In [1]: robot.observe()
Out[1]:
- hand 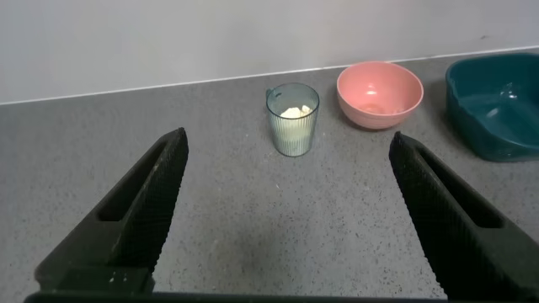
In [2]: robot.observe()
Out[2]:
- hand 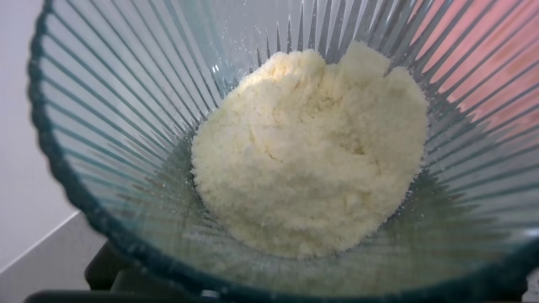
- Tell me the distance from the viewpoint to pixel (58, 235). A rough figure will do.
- Roughly 52 centimetres.
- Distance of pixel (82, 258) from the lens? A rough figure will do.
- Roughly 45 centimetres.
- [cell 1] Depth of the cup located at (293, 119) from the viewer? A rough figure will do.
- Roughly 41 centimetres.
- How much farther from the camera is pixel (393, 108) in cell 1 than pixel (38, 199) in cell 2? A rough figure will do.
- 10 centimetres.
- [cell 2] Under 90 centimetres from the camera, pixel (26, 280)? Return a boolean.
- True
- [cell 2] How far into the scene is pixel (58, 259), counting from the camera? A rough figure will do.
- Roughly 50 centimetres.
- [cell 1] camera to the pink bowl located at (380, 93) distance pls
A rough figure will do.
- Roughly 54 centimetres.
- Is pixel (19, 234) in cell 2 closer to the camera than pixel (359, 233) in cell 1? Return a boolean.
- False
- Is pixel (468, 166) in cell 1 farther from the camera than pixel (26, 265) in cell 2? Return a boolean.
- False
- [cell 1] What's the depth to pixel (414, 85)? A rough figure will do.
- Roughly 48 centimetres.
